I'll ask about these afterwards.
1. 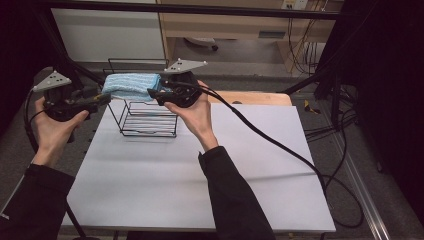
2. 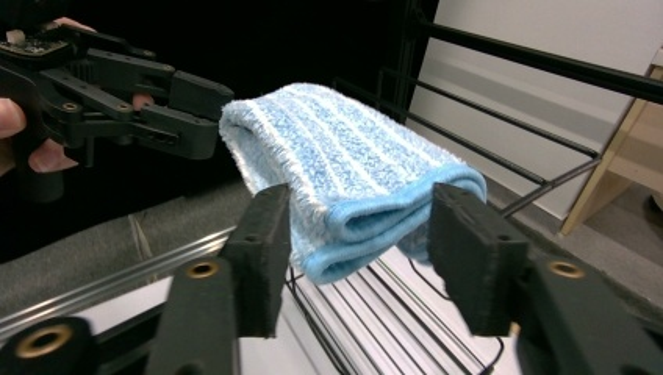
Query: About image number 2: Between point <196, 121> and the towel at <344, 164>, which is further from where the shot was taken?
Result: point <196, 121>
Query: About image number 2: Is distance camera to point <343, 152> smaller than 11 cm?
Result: no
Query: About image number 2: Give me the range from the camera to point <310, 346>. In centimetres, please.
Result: 37.3 cm
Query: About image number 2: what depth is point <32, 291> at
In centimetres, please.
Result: 114.3 cm
